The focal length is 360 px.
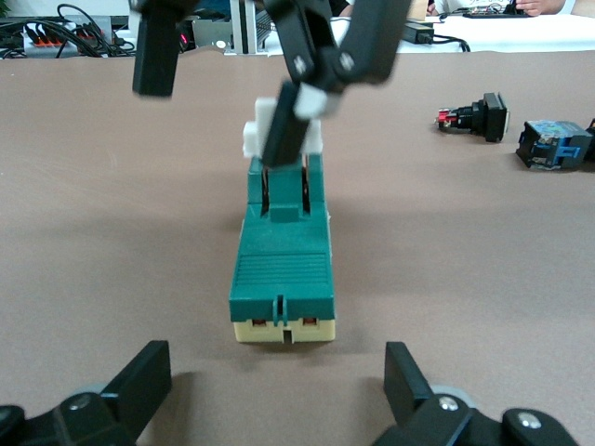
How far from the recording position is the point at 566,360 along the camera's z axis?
0.506 ft

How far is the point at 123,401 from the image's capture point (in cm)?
11.4

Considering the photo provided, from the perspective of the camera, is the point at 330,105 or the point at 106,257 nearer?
the point at 330,105

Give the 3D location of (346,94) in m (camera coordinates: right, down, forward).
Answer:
(0.061, -0.176, 0.476)

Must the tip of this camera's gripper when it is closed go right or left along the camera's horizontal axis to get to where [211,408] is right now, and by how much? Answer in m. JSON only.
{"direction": "left", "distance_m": 0.024}

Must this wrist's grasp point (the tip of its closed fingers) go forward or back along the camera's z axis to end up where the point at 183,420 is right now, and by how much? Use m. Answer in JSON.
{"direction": "back", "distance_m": 0.030}

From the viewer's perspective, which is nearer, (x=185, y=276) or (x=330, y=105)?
(x=330, y=105)

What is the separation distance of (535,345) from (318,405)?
102mm

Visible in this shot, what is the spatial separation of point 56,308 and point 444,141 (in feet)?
1.101

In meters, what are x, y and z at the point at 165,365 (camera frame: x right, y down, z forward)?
(-0.055, 0.056, 0.145)

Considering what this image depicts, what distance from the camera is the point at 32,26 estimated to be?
70.5 cm

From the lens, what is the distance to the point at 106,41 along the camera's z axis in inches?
28.76

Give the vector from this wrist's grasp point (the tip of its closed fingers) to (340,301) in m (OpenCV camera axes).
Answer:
(0.031, -0.024, 0.019)

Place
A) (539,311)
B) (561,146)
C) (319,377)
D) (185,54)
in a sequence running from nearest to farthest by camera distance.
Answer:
(319,377), (539,311), (561,146), (185,54)

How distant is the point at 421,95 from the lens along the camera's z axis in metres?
0.470

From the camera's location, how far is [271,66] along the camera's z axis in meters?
0.608

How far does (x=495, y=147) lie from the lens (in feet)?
1.105

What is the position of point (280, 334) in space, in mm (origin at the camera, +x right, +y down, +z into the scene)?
(-9, 47, 157)

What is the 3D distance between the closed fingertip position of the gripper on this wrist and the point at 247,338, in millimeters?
19

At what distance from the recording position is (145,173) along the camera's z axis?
296 mm

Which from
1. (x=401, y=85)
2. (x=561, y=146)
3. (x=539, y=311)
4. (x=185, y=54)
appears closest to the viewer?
(x=539, y=311)

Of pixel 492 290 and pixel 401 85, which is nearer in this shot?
pixel 492 290

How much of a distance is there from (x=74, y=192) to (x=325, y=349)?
0.228 meters

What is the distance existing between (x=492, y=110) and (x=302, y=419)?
1.064 ft

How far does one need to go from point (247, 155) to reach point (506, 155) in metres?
0.244

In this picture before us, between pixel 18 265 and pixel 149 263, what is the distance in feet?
0.247

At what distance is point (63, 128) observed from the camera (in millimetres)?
378
